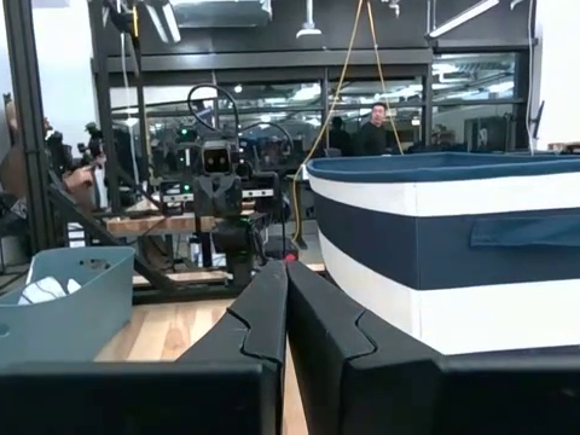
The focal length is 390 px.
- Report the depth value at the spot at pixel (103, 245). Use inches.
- 28.6 in
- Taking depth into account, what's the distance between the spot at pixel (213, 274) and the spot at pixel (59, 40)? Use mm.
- 3547 mm
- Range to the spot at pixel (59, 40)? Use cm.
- 331.7 cm
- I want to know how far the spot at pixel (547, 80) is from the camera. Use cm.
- 461.0 cm
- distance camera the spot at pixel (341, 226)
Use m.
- 0.469 m
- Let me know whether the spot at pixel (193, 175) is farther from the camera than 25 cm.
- Yes
